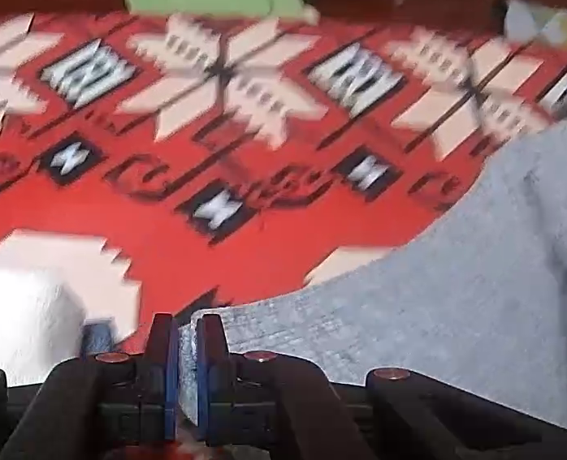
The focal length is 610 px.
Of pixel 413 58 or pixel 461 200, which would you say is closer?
pixel 461 200

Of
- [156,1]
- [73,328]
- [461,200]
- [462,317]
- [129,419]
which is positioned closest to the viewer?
[129,419]

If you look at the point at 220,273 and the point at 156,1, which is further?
the point at 156,1

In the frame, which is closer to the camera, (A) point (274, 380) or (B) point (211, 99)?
(A) point (274, 380)

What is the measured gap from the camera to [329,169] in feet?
0.87

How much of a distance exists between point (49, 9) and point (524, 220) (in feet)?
3.42

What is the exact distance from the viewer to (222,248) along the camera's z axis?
0.787ft

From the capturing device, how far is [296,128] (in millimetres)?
273

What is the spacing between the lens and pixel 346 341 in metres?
0.21

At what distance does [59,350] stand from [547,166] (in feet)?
0.76

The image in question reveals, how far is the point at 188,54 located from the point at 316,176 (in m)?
0.09

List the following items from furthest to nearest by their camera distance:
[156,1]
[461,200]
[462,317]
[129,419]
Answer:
[156,1] > [461,200] > [462,317] > [129,419]

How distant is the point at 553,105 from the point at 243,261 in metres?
0.20

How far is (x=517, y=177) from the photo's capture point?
26.8 cm

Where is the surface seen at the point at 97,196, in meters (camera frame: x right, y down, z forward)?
(-0.077, -0.014, 0.243)

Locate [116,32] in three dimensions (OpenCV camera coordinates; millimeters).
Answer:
(-85, -102, 293)

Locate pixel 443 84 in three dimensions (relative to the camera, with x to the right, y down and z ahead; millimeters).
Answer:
(84, -72, 297)

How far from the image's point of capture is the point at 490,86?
11.92 inches

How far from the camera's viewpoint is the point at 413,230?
255mm

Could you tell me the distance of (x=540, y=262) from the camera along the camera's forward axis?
246 millimetres

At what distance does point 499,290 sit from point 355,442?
0.580ft

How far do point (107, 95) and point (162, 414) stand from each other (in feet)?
0.68

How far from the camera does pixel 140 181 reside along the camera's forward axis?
0.25m
